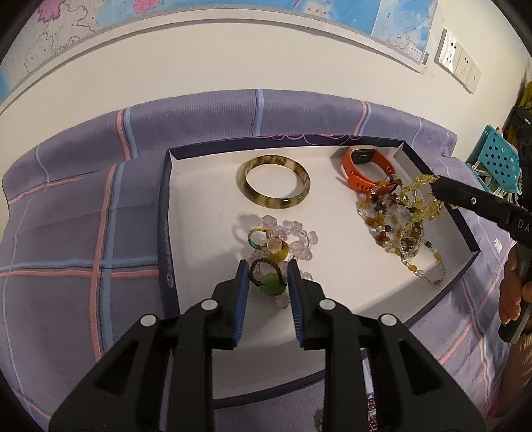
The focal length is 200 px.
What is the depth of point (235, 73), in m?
0.199
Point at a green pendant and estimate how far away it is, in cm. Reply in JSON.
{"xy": [270, 287], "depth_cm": 11.6}
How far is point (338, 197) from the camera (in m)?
0.184
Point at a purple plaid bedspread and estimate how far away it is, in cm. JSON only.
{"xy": [93, 243], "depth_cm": 12.2}
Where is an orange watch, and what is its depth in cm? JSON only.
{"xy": [357, 155], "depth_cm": 20.4}
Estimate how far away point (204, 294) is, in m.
0.120
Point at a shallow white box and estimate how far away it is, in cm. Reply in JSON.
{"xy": [211, 218], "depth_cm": 15.4}
